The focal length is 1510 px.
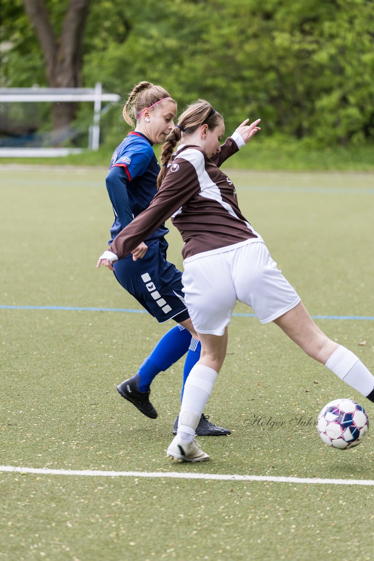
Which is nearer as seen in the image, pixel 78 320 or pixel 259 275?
pixel 259 275

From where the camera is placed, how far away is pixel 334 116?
47.3 meters

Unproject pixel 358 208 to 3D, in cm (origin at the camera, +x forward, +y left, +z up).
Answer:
(2844, -323, 136)

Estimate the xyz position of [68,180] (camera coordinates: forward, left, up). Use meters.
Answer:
(37.12, 2.91, 2.46)

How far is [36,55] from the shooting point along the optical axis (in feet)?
210

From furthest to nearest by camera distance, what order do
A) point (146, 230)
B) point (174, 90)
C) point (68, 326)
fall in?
point (174, 90), point (68, 326), point (146, 230)

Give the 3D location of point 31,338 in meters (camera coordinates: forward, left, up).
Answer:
(11.91, 1.22, -0.45)

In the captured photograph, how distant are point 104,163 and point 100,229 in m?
19.9

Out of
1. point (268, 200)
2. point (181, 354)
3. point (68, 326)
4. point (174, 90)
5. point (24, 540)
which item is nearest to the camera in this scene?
point (24, 540)

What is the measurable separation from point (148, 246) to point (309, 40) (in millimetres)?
40005

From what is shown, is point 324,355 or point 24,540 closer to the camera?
point 24,540

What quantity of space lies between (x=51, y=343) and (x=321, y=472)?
4.75 meters

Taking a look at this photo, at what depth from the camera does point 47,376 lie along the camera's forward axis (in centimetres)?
1001

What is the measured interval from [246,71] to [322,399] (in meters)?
41.1

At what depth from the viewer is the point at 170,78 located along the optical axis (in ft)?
171

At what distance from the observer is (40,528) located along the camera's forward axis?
6.04 meters

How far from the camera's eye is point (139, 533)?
5973 mm

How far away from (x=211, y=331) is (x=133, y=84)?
1680 inches

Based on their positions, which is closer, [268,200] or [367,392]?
[367,392]

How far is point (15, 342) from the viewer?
1164 centimetres

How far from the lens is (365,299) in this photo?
14.9 metres

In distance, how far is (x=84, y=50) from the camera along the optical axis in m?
64.0

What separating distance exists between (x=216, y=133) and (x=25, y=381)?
125 inches
